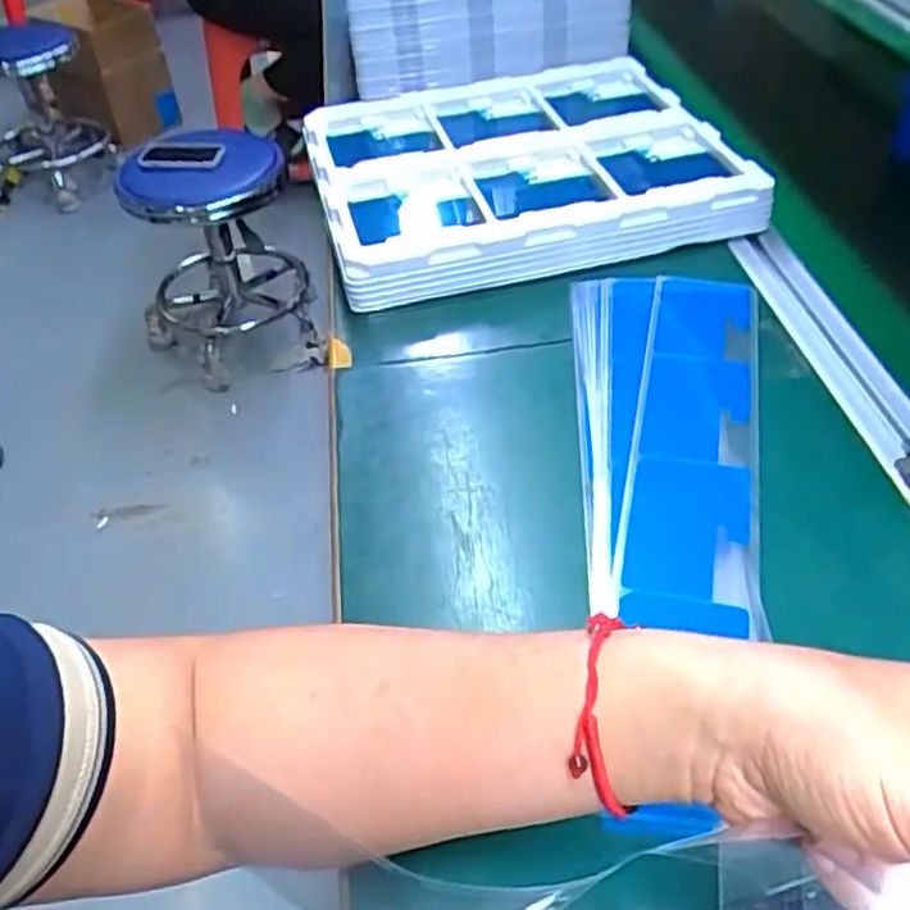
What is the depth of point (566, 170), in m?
0.637
